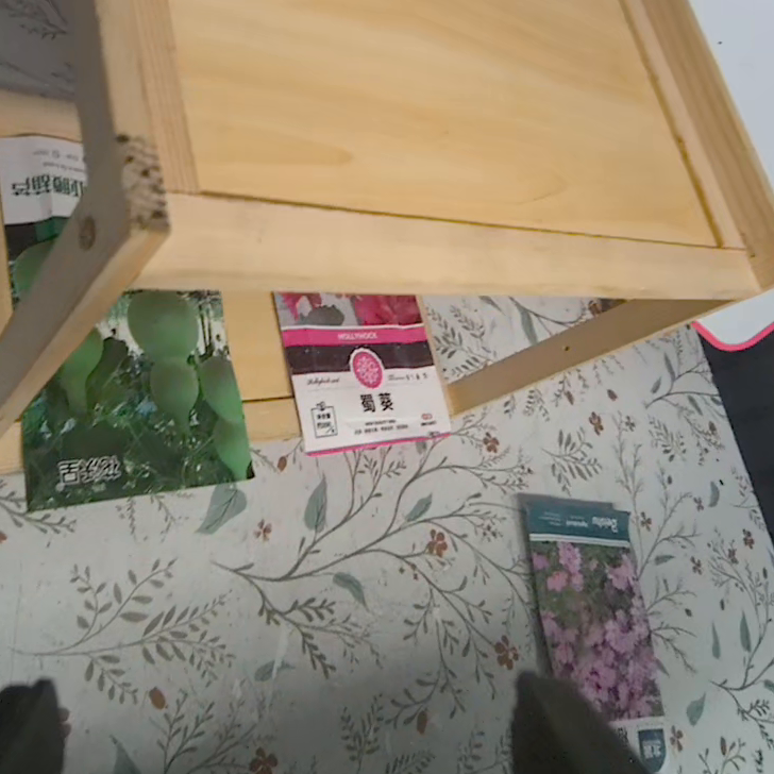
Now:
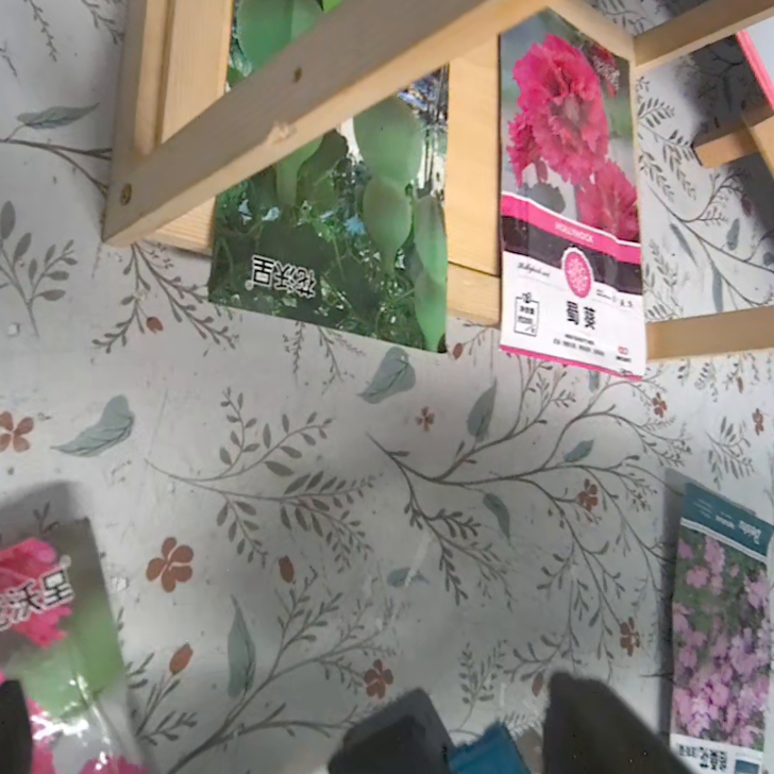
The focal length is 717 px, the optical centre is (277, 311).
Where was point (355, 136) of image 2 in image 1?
[132, 335]
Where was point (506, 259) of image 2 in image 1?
[296, 381]
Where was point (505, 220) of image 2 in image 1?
[289, 350]
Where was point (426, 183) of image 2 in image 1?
[208, 347]
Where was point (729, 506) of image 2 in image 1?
[580, 507]
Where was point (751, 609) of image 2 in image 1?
[618, 593]
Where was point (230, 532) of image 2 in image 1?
[99, 683]
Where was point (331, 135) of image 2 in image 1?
[109, 343]
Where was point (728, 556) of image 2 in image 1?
[585, 553]
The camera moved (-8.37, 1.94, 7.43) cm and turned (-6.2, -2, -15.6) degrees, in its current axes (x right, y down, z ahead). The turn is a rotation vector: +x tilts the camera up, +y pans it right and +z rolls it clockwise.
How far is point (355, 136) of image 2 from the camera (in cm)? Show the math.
Match in image 1: (132, 335)
Lens distortion: small, but non-square pixels can throw off triangulation
Estimated depth ≈ 27.6 cm
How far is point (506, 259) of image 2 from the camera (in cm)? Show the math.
Match in image 1: (296, 381)
Lens distortion: small
Without the rotation = (296, 381) rotated by (6.2, 2, 15.6) degrees = (312, 310)
Parallax in x = 312 − 506 = -194 px
Pixels from centre = 312 − 277 = 35 px
Depth = (focal length × move right − pixels from centre × move ahead) ÷ parallax = (717 × (-8.37) − 35 × 7.43) ÷ (-194) = (-6001.29 − 260.05) ÷ (-194) = -6261.34 ÷ (-194) = 32.3 cm
